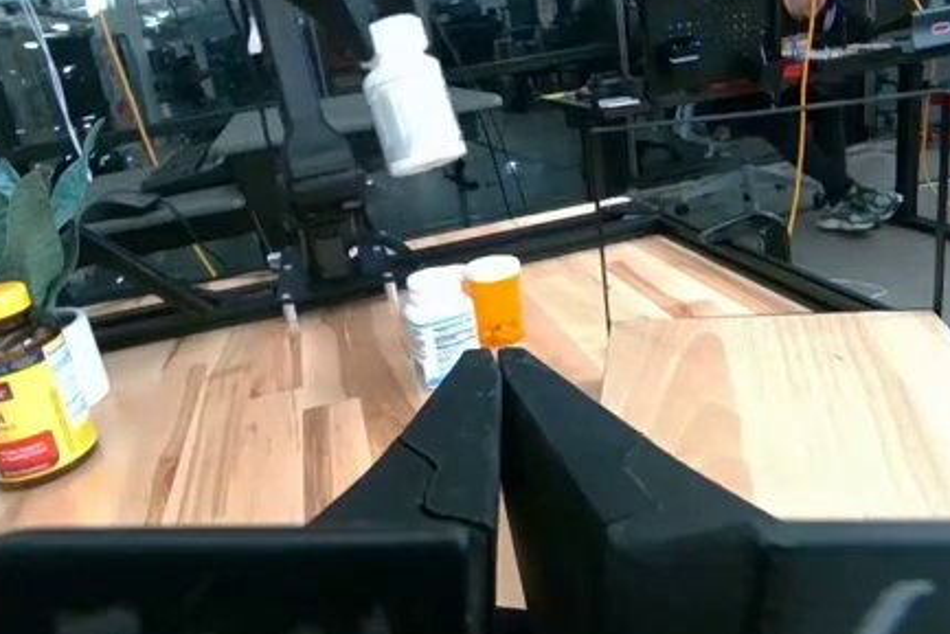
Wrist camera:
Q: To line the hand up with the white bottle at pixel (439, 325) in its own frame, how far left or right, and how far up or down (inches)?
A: 0.4 in to the left; 6.9 in down
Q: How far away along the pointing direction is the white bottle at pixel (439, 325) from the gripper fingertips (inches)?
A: 14.7 in
